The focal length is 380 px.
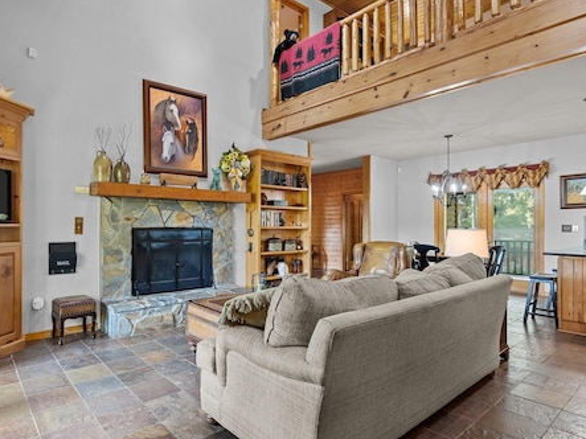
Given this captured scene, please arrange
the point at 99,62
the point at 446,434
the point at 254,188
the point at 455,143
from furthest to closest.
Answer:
the point at 455,143
the point at 254,188
the point at 99,62
the point at 446,434

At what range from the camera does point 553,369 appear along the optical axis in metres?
3.18

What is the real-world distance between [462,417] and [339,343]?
4.53 ft

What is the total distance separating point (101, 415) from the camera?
2175mm

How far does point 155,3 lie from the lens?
4733 mm

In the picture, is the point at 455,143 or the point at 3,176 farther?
the point at 455,143

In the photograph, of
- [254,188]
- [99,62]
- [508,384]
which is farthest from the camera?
[254,188]

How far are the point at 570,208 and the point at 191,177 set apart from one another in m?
5.87

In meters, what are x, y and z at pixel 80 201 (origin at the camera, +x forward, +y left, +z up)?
(3.98, 2.36, 0.20)

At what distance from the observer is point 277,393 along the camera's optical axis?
1.62 meters

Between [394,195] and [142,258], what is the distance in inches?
222

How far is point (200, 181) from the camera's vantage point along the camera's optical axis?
5.11m

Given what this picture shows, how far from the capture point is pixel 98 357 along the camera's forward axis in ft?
10.4

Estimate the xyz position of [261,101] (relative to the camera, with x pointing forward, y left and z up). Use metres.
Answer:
(5.93, 0.52, 1.83)

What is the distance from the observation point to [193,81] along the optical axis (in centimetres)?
509

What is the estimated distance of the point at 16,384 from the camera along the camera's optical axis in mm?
2560

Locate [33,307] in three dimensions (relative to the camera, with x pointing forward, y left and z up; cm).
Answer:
(360, 266, -90)

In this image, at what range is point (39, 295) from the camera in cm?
367

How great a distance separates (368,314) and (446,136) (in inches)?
205

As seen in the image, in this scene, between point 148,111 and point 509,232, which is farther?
point 509,232

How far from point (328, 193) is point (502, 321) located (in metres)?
5.99

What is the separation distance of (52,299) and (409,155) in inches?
260
